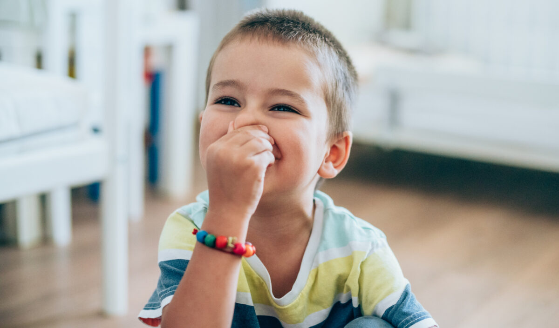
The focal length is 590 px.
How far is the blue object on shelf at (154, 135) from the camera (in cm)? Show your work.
Endpoints: (156, 71), (152, 186)
Actual size ≈ 37.6 cm
Apparent size = sqrt((156 - 152)^2 + (186 - 71)^2) = 115 px
Depth = focal length * actual size / apparent size = 590 * 37.6 / 115 = 192.9 cm
